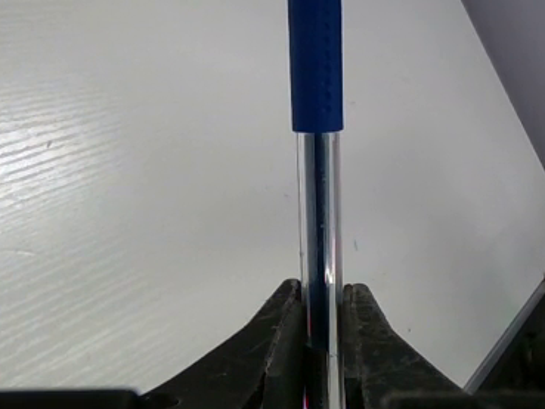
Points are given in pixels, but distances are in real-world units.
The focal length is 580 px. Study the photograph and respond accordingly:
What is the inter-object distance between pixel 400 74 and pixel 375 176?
130mm

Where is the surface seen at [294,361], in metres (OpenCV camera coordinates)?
(0.004, 0.030, 0.110)

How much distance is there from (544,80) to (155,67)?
528 mm

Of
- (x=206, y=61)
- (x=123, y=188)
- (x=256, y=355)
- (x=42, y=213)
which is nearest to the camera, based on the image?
(x=256, y=355)

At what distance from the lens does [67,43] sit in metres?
0.327

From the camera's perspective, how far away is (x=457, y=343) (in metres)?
0.445

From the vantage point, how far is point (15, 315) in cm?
26.2

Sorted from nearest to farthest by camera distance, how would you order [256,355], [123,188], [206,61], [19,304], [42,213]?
[256,355]
[19,304]
[42,213]
[123,188]
[206,61]

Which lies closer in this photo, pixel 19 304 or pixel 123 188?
pixel 19 304

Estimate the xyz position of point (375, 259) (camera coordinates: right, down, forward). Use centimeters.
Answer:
(7.6, 4.0, 41.9)

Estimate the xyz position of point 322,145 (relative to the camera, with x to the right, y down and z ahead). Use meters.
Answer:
(0.010, -0.011, 0.109)

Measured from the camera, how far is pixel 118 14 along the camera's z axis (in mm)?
354

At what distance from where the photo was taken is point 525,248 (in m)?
0.566

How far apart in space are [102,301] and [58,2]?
0.543 ft

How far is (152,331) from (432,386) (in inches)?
9.34

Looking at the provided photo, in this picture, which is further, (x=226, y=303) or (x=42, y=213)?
(x=226, y=303)

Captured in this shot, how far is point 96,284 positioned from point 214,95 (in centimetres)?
14.9

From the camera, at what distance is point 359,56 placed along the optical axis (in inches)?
19.54

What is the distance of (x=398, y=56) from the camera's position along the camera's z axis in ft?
1.756

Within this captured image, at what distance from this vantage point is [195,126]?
0.361 metres

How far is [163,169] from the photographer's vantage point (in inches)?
13.21

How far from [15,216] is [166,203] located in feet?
0.253

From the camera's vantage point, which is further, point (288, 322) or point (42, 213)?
point (42, 213)
